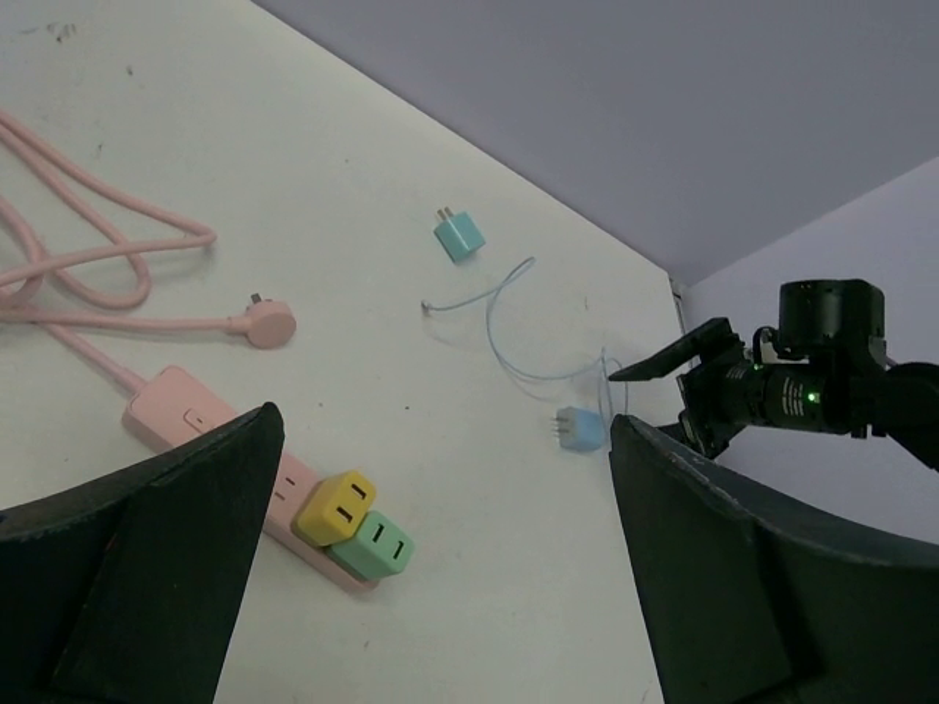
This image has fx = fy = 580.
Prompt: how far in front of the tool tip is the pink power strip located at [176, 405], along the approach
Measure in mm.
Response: 121 mm

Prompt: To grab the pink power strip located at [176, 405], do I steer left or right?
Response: left

